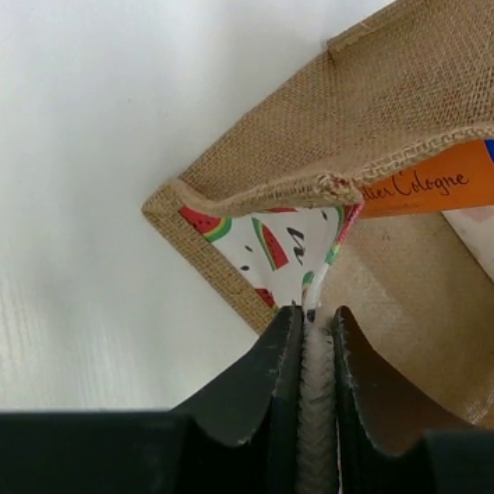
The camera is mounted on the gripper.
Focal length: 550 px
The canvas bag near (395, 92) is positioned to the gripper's right.
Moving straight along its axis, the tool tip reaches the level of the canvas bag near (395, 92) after 3.5 inches.
